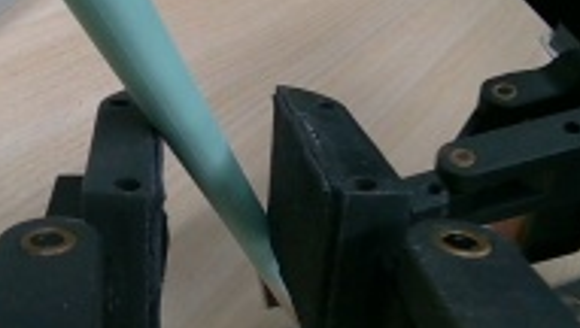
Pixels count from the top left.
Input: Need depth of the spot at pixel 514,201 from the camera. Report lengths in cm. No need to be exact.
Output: 15
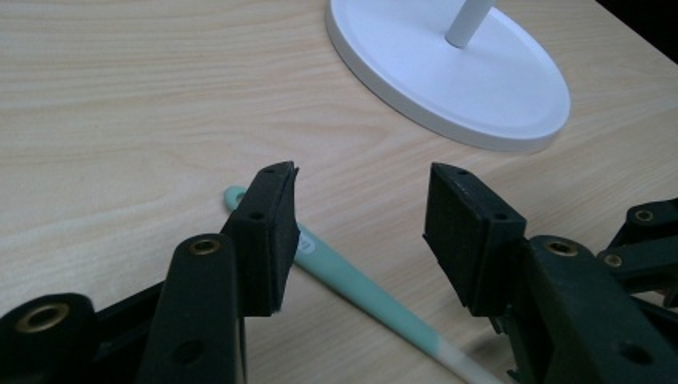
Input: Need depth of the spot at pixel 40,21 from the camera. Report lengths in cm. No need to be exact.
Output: 18
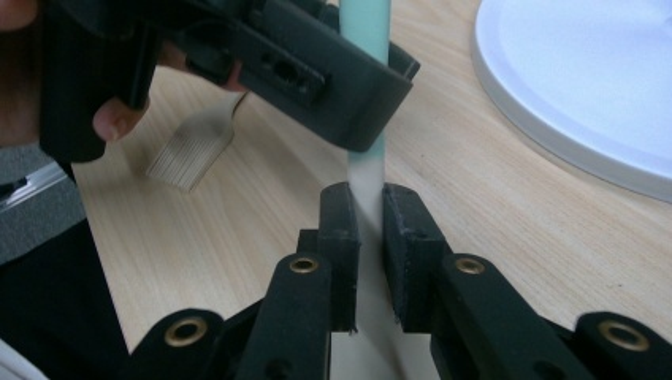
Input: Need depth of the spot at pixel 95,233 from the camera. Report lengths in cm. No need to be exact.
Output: 17
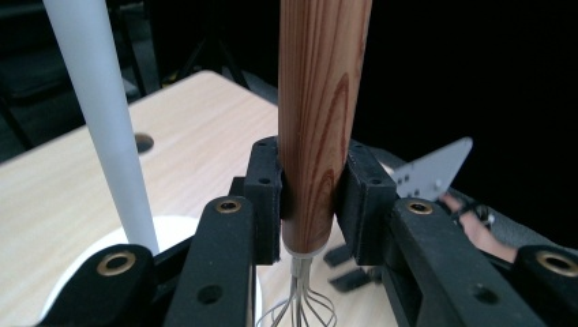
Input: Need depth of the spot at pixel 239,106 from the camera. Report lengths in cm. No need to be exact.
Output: 58
